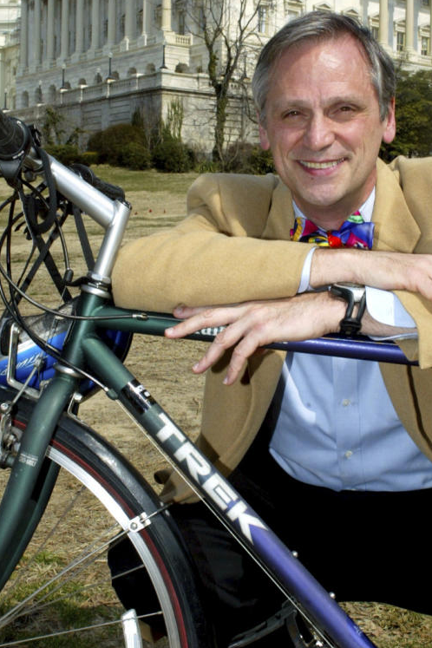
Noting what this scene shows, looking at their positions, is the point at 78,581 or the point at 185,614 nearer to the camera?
the point at 185,614

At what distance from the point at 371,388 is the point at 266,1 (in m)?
58.7

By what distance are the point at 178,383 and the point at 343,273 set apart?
4390 millimetres

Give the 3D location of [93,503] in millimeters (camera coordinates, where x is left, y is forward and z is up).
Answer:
(285, 2399, -418)

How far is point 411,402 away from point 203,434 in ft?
1.70

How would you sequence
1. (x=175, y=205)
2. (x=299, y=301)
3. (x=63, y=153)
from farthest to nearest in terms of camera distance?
(x=63, y=153)
(x=175, y=205)
(x=299, y=301)

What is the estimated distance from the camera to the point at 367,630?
10.1ft

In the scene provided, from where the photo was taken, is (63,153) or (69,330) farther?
(63,153)

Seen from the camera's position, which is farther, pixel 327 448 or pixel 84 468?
pixel 327 448

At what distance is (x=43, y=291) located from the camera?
10.2 m

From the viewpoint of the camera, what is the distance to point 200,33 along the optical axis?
58.6 metres

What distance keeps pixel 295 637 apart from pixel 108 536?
44 cm

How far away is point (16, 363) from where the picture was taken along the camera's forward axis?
79.4 inches

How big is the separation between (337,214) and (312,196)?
106mm

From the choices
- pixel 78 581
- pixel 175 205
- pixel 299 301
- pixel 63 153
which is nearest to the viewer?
pixel 299 301

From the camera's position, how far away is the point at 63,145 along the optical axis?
41675 millimetres

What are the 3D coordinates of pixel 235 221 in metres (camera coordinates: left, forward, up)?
(-0.05, 2.40, 0.24)

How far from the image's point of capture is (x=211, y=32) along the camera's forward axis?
56.0 m

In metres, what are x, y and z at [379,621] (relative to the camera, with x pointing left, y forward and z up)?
(-0.50, 3.12, -0.91)

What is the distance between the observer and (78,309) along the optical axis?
195cm

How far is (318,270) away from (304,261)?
0.03 meters

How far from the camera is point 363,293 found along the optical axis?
1.83 metres

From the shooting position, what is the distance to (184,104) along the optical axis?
150 ft
